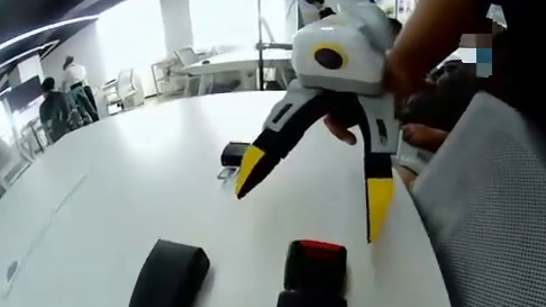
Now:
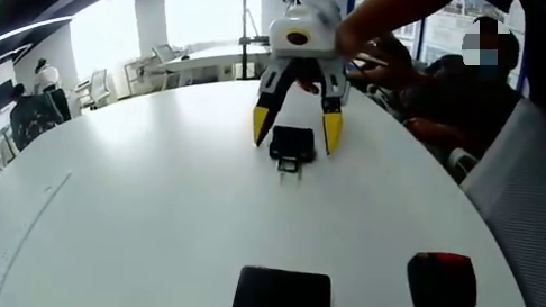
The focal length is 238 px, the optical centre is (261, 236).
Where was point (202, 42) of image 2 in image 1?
[226, 44]
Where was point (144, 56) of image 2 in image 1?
[169, 57]
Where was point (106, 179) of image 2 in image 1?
[114, 179]
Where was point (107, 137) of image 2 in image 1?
[120, 144]
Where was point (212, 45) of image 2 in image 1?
[235, 48]
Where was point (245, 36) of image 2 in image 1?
[261, 42]
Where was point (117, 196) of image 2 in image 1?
[119, 192]
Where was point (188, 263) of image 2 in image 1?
[150, 236]
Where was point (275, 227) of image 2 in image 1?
[208, 216]
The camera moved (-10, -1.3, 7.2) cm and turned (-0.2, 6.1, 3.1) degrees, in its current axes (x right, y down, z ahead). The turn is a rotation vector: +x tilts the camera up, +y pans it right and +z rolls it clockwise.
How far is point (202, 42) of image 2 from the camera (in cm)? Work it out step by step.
Same point in image 1: (226, 44)
Lens distortion: too large to triangulate
Estimated depth ~ 281.1 cm
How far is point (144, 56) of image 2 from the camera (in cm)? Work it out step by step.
Same point in image 1: (169, 57)
Lens distortion: too large to triangulate
Estimated depth ~ 274.3 cm
